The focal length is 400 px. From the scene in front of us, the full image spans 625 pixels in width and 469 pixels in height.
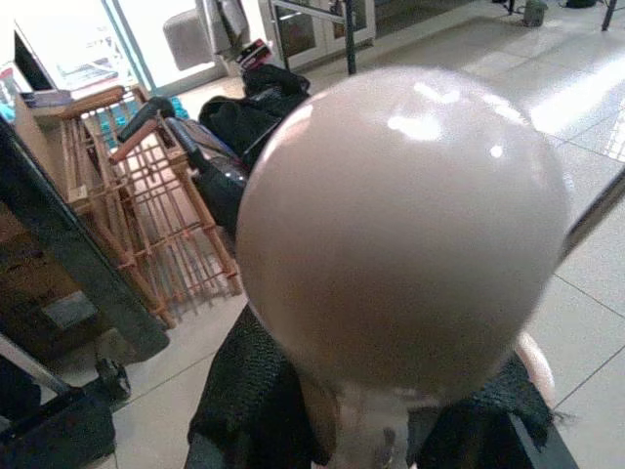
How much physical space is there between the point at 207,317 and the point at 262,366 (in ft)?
3.480

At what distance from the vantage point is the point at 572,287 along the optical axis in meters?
0.954

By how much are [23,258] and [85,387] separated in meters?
0.317

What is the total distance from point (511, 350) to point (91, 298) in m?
0.936

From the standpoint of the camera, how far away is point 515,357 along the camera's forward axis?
96mm

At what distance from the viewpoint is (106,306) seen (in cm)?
86.7

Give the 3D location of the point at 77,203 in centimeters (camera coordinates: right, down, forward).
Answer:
(-45.9, -6.2, 75.6)

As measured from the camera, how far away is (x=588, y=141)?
134.9cm

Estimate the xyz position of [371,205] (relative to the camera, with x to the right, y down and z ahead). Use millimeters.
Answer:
(7, -4, 54)

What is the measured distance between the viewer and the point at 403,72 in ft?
0.211

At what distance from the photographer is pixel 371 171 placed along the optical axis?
2.15 inches

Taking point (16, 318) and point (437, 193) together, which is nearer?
point (437, 193)

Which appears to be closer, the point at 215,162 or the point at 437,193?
the point at 437,193

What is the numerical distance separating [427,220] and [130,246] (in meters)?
0.969

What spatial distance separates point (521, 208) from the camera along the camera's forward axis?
0.183ft

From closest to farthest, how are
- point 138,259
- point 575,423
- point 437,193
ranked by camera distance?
point 437,193, point 575,423, point 138,259

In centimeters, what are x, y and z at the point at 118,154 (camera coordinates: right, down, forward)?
(-41.6, -16.9, 82.7)

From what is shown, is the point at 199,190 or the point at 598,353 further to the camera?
the point at 199,190

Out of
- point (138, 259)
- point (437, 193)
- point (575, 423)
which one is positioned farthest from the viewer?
point (138, 259)

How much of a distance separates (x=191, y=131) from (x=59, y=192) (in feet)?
1.374

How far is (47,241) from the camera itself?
0.734 m

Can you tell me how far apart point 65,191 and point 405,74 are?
953mm

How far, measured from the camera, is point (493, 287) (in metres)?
0.055
